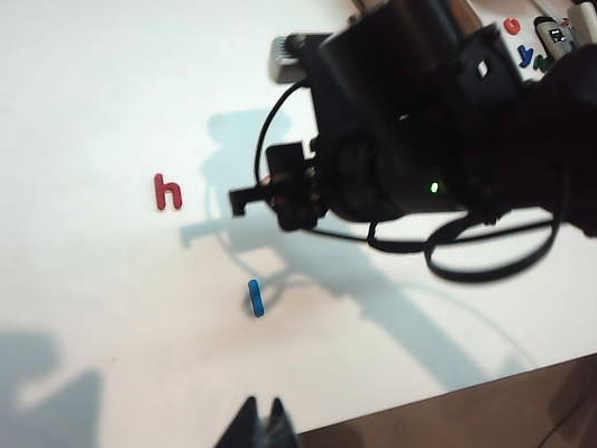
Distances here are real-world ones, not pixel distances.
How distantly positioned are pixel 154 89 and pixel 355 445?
1020mm

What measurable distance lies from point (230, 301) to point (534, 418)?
50.97 inches

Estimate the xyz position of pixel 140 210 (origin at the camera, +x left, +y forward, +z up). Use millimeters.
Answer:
(133, 433, 11)

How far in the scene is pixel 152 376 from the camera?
0.396 m

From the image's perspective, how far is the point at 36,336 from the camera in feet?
1.243

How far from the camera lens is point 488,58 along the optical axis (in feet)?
0.730

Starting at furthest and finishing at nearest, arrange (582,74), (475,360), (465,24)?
(465,24), (475,360), (582,74)

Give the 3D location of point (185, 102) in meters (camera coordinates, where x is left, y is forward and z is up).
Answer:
(0.106, 0.479, 0.114)

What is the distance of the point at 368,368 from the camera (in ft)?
1.499

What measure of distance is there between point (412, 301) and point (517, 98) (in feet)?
0.978

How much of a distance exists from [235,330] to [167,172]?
0.492 feet

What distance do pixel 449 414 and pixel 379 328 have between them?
0.990m

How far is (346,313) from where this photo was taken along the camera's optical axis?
46.7 cm

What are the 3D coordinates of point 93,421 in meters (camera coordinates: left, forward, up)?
(0.146, 0.374, -0.141)

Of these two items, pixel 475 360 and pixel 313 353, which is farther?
pixel 475 360

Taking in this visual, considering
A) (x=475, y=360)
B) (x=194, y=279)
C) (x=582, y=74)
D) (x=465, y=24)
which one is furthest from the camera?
(x=465, y=24)

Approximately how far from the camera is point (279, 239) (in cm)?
46.8

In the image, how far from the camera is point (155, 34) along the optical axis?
0.491 metres

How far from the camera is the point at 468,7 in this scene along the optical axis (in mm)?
590

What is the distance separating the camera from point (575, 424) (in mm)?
1449

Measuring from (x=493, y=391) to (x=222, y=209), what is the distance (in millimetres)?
1207

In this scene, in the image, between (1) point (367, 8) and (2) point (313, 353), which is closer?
(2) point (313, 353)

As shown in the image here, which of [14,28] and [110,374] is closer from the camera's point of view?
[110,374]
